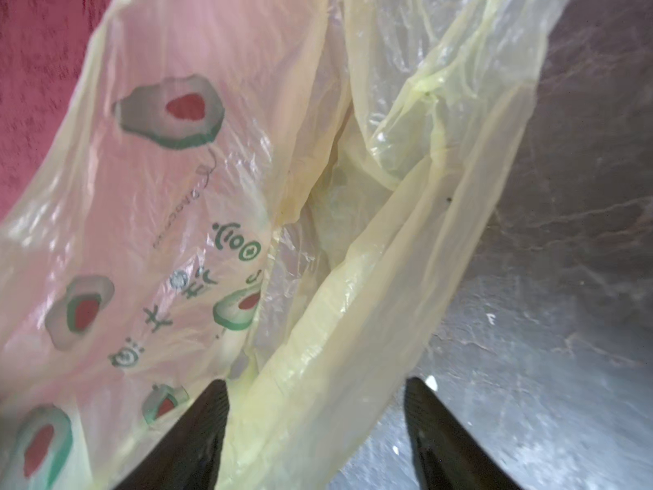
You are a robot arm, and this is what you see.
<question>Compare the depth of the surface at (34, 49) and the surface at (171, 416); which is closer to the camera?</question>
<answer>The surface at (171, 416).</answer>
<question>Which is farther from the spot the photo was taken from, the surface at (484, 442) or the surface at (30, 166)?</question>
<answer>The surface at (30, 166).</answer>
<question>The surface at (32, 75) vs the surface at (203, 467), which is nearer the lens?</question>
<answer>The surface at (203, 467).</answer>
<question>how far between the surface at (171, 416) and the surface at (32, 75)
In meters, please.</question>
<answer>0.611 metres.</answer>
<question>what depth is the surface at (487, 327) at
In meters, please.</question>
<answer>0.158 metres.</answer>
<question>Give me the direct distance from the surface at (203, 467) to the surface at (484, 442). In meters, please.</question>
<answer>0.150 metres.</answer>
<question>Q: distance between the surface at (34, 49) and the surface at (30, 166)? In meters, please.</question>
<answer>0.184 metres.</answer>
